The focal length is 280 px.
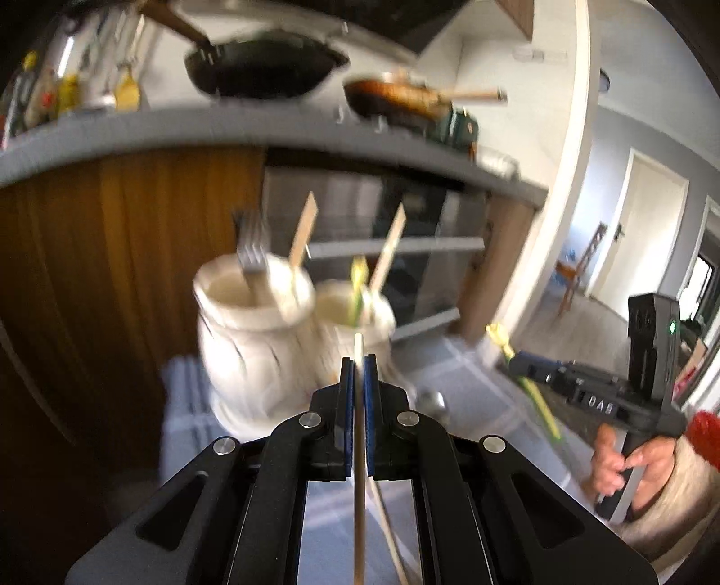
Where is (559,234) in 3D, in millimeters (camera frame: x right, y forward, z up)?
(810, 899, 256)

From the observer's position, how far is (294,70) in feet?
1.275

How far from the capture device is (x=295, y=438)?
7.0cm

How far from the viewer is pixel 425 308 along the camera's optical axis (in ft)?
2.393

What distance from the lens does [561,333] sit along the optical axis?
1.662 m

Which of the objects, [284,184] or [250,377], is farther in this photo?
[284,184]

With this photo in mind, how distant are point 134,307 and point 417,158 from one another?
1.604ft

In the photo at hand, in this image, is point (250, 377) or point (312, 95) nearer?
point (250, 377)

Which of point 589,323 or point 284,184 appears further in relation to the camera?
point 589,323

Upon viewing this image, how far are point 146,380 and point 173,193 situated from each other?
0.304 metres

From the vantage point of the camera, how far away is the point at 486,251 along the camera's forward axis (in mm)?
755

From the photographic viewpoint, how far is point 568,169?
741mm

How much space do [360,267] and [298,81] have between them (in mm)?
450

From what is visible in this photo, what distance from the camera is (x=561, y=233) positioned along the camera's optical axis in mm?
916

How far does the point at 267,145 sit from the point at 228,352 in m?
0.267

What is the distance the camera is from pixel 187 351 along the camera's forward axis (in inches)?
14.69

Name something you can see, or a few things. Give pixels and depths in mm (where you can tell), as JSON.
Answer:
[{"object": "chopstick", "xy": [358, 473]}, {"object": "cream holder", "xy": [261, 342], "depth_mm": 166}]

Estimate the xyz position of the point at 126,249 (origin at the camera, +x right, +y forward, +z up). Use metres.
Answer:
(-0.289, 0.247, 0.060)
